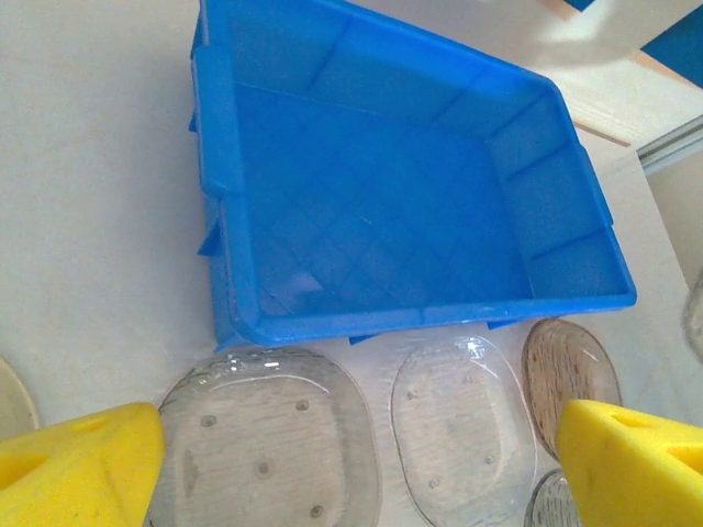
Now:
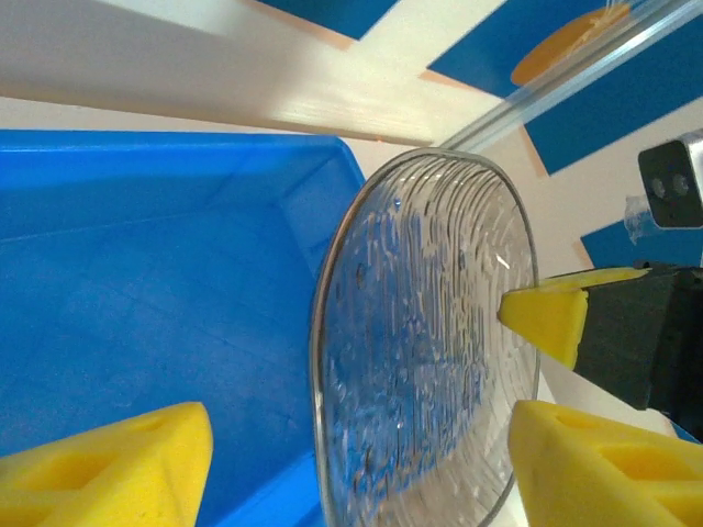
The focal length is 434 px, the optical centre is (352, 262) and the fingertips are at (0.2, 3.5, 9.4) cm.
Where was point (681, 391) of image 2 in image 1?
out of view
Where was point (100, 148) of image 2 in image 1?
[402, 32]
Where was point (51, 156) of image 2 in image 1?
[375, 29]
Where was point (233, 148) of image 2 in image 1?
[476, 61]
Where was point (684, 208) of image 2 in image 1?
out of view
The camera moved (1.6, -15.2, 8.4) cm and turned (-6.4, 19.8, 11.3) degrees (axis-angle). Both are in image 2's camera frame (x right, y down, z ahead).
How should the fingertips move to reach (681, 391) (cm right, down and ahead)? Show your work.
In image 1: out of view, so can't triangulate
Estimated depth ≈ 17.9 cm
Right of the camera ≈ 13.8 cm
Down from the camera ≈ 5.4 cm
Offset = (right, down, depth) - fingertips = (13.8, 5.4, 17.9) - (0.2, 3.5, 9.4) = (13.6, 1.9, 8.5) cm
Between the fingers? no
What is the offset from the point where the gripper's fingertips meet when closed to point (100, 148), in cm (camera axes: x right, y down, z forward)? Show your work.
In image 1: (402, 32)
Lens distortion: small
Without the rotation = (402, 32) rotated by (6.4, -19.8, -11.3) degrees = (191, -36)
Shift in y = -36 - 148 = -184 px
Pixels from centre = -36 - 262 = -298 px
Depth = (focal length * move down - pixels from centre * move ahead) / shift = (434 * (-15.2) - (-298) * 8.4) / (-184) = (-6596.8 - (-2503.2)) / (-184) = -4093.6 / (-184) = 22.2 cm
Right of the camera ≈ -13.0 cm
Down from the camera ≈ -5.9 cm
Offset = (right, down, depth) - fingertips = (-13.0, -5.9, 22.2) - (0.2, 3.5, 9.4) = (-13.2, -9.4, 12.8) cm
Between the fingers? no
